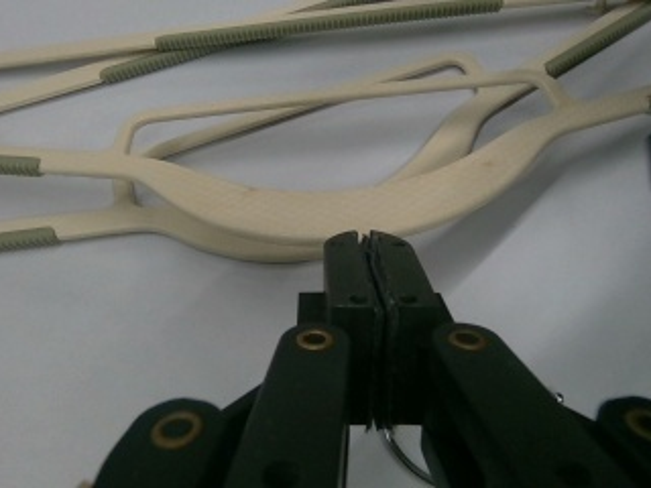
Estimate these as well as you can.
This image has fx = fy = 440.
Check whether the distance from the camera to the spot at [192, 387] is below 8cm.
No
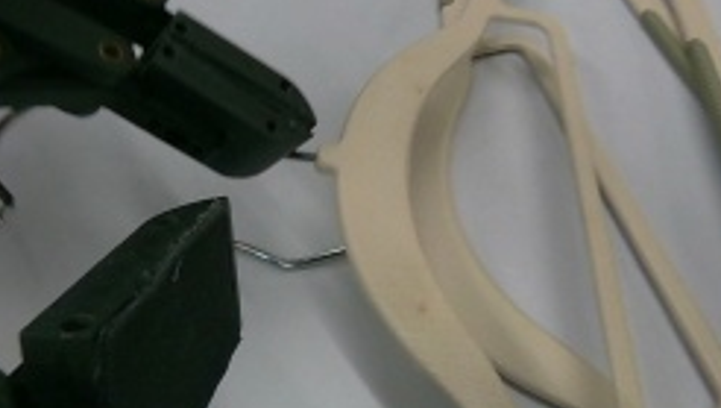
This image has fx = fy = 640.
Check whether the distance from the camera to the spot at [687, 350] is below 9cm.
No
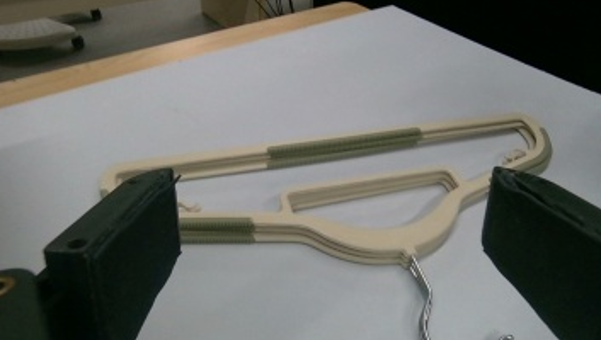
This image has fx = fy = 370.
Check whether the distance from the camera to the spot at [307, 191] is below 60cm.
Yes
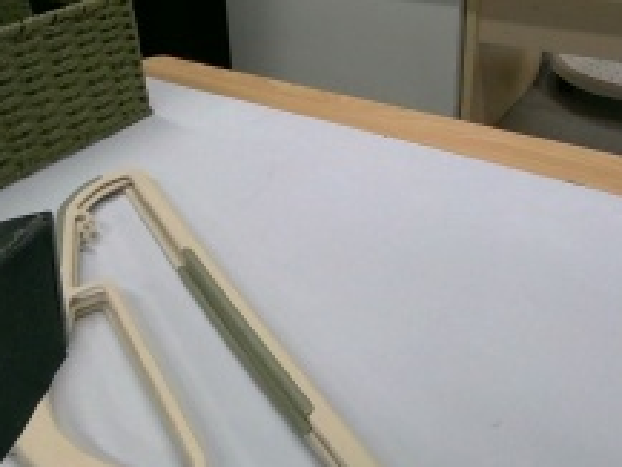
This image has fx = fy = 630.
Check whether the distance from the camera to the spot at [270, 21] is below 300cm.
Yes
